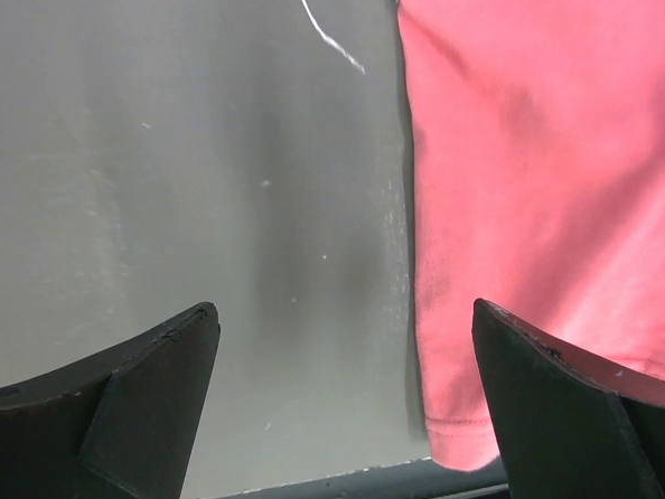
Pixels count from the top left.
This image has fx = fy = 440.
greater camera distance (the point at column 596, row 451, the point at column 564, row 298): the point at column 564, row 298
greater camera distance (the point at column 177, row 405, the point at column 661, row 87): the point at column 661, row 87
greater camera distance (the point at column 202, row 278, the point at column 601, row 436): the point at column 202, row 278
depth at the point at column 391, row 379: 20 cm
